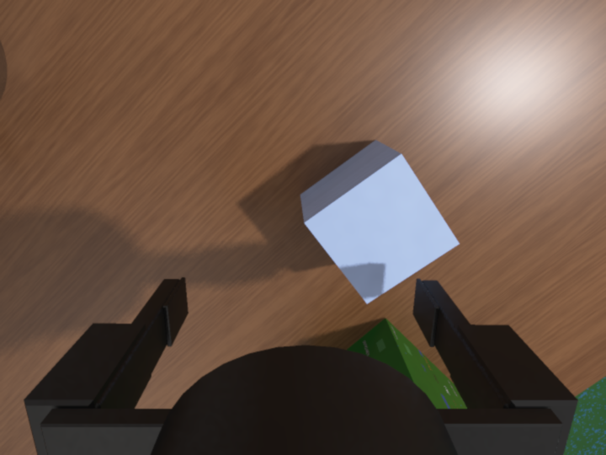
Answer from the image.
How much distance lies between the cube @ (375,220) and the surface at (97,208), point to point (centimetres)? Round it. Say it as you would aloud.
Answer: Seventeen centimetres.
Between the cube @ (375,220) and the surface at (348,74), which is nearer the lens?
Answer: The cube @ (375,220).
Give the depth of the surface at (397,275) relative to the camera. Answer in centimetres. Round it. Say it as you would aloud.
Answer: Twenty centimetres.
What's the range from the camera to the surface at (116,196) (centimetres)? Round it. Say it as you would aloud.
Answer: Twenty-four centimetres.
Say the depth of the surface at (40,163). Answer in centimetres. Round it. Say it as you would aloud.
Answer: Twenty-three centimetres.
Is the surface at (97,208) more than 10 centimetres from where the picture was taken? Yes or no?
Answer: Yes.
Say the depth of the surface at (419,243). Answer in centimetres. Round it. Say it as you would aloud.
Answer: Twenty centimetres.
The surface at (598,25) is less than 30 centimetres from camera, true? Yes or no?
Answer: Yes.
